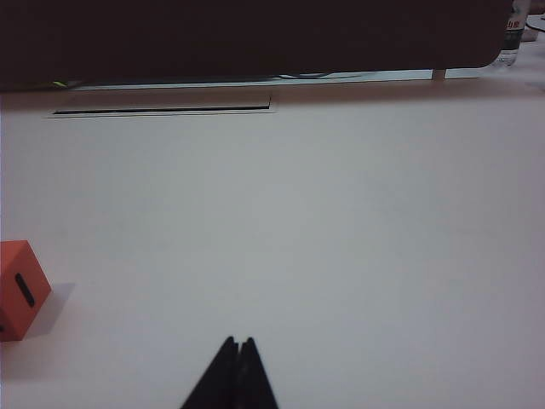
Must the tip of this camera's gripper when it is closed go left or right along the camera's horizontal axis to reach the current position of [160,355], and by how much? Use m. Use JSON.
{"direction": "left", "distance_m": 0.067}

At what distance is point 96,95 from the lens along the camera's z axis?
2.462 feet

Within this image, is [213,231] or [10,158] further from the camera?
[10,158]

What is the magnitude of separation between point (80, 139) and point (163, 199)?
0.241 meters

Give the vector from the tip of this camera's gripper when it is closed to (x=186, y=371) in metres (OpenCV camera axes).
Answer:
(-0.048, 0.068, 0.147)

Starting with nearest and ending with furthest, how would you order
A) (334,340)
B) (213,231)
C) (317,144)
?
(334,340) < (213,231) < (317,144)

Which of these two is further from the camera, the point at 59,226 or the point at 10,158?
the point at 10,158

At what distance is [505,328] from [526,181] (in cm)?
21.8

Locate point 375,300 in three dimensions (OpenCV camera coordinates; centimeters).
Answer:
(7.2, 7.1, 28.4)

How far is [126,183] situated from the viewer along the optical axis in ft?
1.475

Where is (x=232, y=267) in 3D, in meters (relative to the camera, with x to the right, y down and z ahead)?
(-0.038, 0.054, 0.321)

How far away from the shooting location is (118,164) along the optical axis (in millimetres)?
491

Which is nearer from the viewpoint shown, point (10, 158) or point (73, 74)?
point (10, 158)

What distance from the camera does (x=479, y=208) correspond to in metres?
0.376

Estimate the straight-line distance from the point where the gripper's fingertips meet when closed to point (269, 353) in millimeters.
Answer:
167

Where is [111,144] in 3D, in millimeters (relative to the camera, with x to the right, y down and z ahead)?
(-233, -83, 547)

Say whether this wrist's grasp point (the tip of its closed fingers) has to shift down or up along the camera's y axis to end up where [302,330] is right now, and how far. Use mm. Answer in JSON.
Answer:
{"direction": "down", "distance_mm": 50}

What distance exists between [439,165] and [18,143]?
0.579 m

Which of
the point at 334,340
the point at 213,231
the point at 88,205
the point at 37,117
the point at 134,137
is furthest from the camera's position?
the point at 37,117

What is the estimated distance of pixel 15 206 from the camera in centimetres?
41.9

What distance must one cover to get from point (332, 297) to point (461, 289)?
3.81 inches

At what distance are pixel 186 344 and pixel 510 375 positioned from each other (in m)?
0.202

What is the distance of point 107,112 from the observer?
2.169 feet

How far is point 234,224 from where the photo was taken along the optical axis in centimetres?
37.3

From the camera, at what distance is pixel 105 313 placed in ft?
0.941

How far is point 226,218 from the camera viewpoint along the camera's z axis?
38.2 cm

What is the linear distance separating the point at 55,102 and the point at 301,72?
460 millimetres
